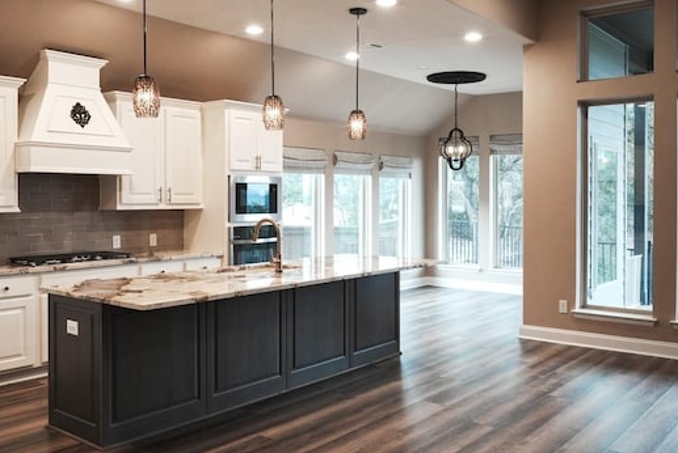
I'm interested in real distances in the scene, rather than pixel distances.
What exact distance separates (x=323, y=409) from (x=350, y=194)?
549 cm

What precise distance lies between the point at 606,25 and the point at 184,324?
482 centimetres

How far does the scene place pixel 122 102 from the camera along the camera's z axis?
247 inches

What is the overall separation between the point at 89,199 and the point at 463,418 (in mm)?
3995

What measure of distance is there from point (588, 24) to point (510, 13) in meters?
0.91

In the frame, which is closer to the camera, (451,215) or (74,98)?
(74,98)

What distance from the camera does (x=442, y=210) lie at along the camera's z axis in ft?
36.0

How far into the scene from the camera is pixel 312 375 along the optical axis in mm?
5131

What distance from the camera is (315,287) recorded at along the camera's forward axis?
16.8 feet

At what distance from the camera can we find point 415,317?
810cm

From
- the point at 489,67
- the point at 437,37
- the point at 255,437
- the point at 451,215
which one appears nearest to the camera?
the point at 255,437

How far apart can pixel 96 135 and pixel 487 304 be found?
213 inches

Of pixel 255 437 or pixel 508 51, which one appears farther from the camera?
pixel 508 51

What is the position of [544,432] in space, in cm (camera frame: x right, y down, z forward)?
(125, 125, 416)

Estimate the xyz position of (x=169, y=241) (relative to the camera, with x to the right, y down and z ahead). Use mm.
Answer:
(-1766, 157, 7239)

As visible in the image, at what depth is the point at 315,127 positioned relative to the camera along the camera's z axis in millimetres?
8978

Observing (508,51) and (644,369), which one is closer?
(644,369)

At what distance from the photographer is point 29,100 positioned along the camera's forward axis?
5.75m

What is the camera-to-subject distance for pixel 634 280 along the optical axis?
634 centimetres

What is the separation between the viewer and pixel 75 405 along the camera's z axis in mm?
4076

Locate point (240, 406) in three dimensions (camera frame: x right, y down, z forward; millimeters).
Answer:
(-649, 1191, 4580)

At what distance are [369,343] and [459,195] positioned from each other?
18.1 ft

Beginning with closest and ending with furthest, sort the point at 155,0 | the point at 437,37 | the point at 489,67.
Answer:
the point at 155,0 < the point at 437,37 < the point at 489,67
